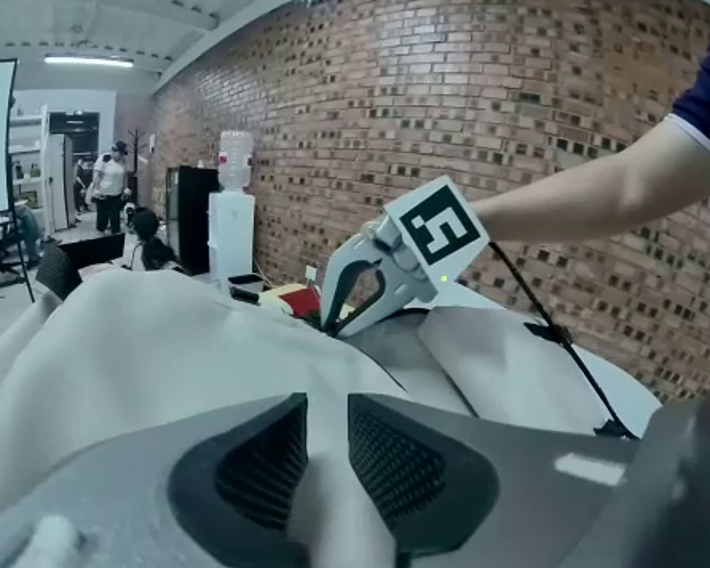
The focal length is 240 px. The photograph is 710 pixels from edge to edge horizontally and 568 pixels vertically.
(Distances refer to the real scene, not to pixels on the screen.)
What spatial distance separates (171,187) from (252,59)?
1.32 metres

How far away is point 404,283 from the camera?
0.25 m

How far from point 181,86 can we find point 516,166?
3.60 m

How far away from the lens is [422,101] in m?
1.01

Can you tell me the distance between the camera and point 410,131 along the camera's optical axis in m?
1.08

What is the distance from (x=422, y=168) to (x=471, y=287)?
633 mm

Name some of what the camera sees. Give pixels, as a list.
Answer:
- cream fabric (327, 514)

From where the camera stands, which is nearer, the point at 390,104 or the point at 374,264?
the point at 374,264

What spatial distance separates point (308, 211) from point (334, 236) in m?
0.26

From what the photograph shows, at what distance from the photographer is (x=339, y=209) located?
140.5 centimetres

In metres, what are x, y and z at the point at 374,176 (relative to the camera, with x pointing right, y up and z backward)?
(0.113, 0.583, -1.245)

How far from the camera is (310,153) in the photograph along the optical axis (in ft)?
4.59

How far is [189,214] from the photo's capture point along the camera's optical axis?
1.76 metres

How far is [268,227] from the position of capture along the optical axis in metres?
1.74

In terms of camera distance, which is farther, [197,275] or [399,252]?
[197,275]

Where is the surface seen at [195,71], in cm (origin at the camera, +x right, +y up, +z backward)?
(-171.9, 243.9, -179.2)

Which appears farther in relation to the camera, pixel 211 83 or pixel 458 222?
pixel 211 83

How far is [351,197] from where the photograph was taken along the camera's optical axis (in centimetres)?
134.3
